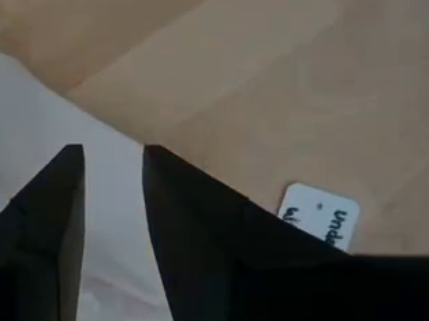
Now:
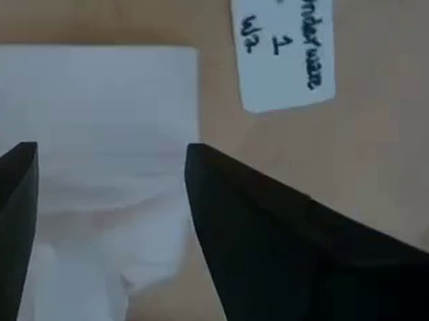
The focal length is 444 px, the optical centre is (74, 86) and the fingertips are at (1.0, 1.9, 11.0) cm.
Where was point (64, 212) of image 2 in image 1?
[109, 282]
